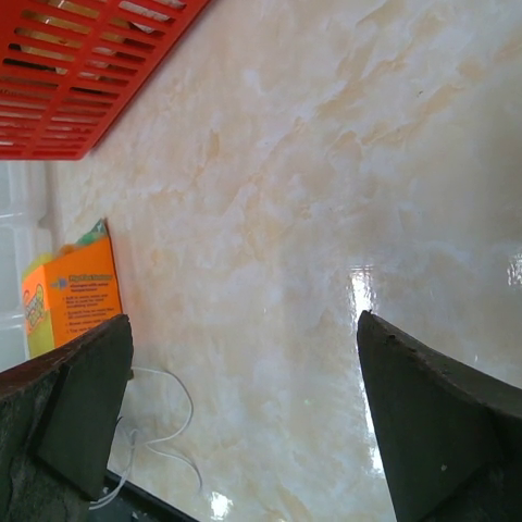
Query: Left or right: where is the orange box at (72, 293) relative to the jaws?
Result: Left
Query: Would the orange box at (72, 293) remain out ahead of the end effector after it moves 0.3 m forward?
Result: No
